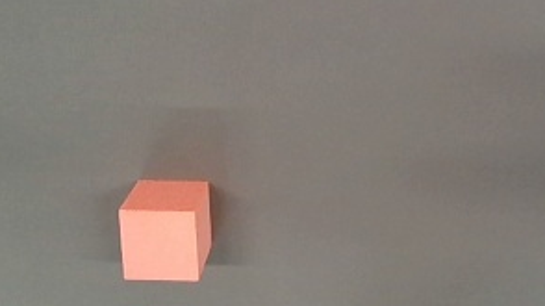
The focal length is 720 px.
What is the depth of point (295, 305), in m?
0.66
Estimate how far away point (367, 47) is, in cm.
58.2
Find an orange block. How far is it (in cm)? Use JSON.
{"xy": [162, 212], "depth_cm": 56.2}
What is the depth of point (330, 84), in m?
0.59
